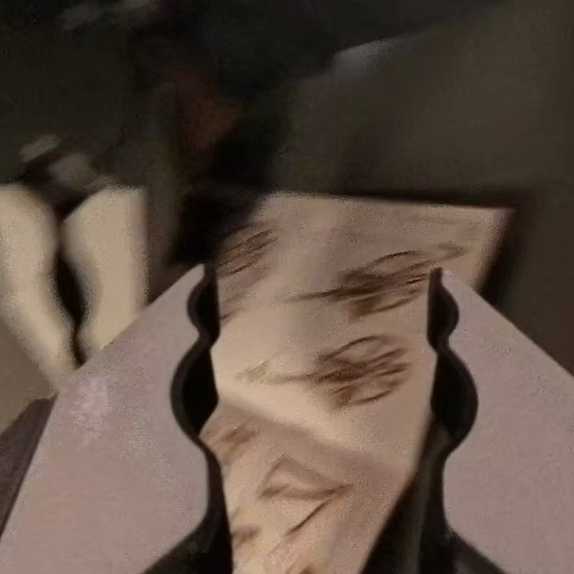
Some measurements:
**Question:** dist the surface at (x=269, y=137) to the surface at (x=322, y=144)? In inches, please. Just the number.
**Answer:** 1.3

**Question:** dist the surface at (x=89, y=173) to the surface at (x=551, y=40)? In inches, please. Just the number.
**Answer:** 6.7

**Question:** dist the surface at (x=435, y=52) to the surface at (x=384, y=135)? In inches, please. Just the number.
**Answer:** 1.6

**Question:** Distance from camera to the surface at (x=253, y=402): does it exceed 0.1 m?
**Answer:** Yes.

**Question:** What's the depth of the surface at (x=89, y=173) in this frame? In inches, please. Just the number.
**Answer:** 8.2

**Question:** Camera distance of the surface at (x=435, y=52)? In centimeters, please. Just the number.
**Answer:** 24.2

